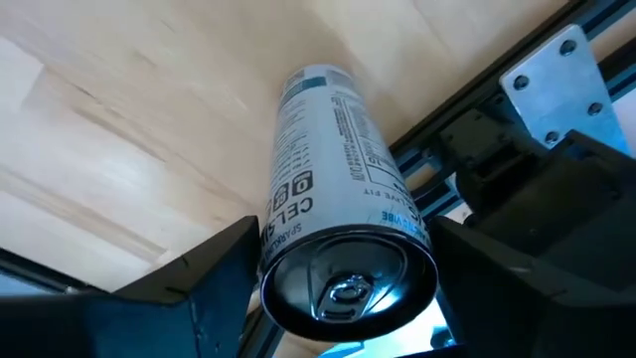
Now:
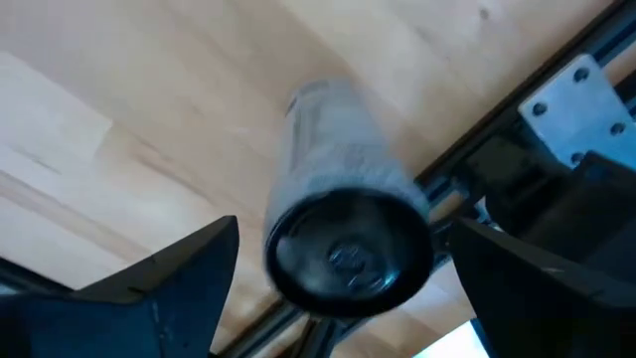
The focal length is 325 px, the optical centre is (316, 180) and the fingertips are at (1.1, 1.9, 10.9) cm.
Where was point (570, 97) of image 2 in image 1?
[554, 71]
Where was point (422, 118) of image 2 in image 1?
[399, 85]
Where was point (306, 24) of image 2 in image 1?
out of view
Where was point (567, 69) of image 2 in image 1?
[555, 39]
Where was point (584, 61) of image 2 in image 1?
[573, 32]
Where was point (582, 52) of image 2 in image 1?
[572, 22]
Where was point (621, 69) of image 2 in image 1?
[607, 44]
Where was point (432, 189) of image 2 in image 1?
[404, 160]
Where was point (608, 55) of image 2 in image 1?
[598, 27]
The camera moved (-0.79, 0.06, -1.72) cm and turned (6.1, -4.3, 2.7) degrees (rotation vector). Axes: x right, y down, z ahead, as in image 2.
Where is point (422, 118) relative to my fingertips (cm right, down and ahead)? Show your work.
Same point in image 1: (399, 85)
Lens distortion: small
Corrected for the turn = (399, 85) rotated by (-6.1, 4.3, -2.7) degrees = (419, 116)
Disparity in x = 419 − 422 = -3 px, too small to triangulate
Estimated depth ≈ 24.1 cm
Right of the camera = (x − centre x) × depth / focal length = (422 − 316) × 24.1 / 325 = 7.9 cm
Down from the camera = (y − centre y) × depth / focal length = (118 − 180) × 24.1 / 325 = -4.6 cm
Offset = (right, down, depth) − fingertips = (7.9, -4.6, 24.1) − (1.1, 1.9, 10.9) = (6.8, -6.5, 13.2) cm
Between the fingers? no
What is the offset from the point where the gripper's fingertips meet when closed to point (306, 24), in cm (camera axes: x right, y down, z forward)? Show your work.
Same point in image 1: out of view, so can't triangulate
Estimated depth ≈ 21.0 cm
Right of the camera = (x − centre x) × depth / focal length = (306 − 316) × 21.0 / 325 = -0.6 cm
Down from the camera = (y − centre y) × depth / focal length = (24 − 180) × 21.0 / 325 = -10.1 cm
Offset = (right, down, depth) − fingertips = (-0.6, -10.1, 21.0) − (1.1, 1.9, 10.9) = (-1.7, -12.0, 10.1) cm
Between the fingers? no
